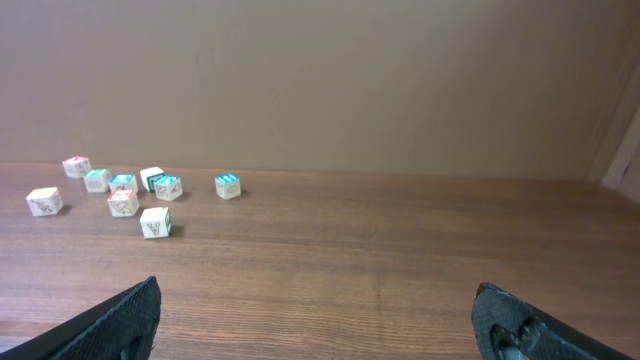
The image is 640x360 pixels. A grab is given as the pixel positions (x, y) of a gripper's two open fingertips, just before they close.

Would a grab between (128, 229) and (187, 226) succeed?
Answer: Yes

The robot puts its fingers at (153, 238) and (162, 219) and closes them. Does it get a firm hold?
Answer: Yes

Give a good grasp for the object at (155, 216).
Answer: [[130, 231], [184, 226]]

